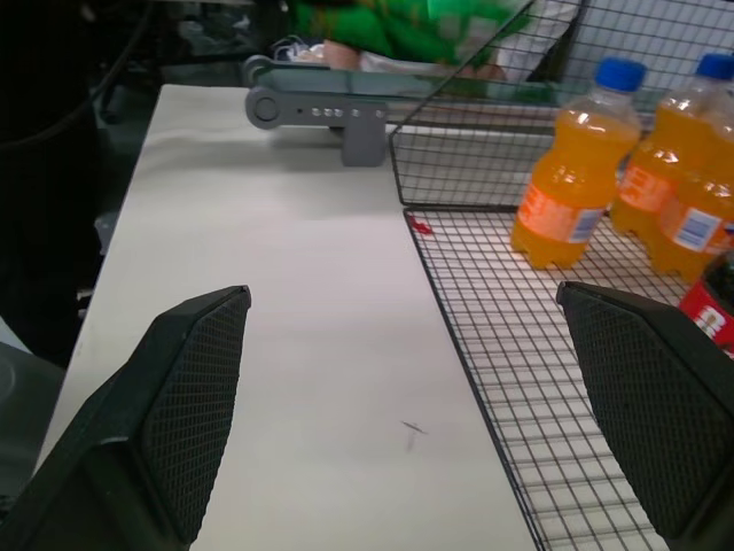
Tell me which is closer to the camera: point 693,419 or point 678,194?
point 693,419

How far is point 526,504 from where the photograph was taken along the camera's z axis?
22.5 centimetres

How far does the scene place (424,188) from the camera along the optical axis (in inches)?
18.25

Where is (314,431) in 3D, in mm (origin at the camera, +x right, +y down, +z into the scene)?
(-24, 86, 244)

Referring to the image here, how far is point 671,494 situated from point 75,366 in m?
0.291

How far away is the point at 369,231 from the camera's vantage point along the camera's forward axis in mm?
399

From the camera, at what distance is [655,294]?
1.222 ft

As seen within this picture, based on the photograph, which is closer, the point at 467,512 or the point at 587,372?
the point at 587,372

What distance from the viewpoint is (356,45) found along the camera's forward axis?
0.852 m

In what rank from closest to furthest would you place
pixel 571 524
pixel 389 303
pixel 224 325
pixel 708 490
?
pixel 708 490
pixel 224 325
pixel 571 524
pixel 389 303

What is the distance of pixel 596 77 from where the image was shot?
31.0 cm

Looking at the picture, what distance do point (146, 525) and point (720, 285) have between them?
25.5 centimetres

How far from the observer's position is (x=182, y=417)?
2.67 inches

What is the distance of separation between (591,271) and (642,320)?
35.1 cm

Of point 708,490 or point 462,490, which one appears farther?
point 462,490

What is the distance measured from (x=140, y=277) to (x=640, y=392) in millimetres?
327

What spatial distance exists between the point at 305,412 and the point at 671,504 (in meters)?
0.206

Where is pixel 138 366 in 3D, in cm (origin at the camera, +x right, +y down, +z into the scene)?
(-3.3, 1.4, 6.7)

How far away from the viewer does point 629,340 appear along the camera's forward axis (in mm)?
77

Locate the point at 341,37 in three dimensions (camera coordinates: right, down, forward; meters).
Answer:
(-0.034, -0.439, 0.849)

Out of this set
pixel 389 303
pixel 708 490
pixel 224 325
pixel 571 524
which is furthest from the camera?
pixel 389 303

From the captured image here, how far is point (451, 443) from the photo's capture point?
24.8cm

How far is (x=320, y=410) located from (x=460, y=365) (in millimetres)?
95
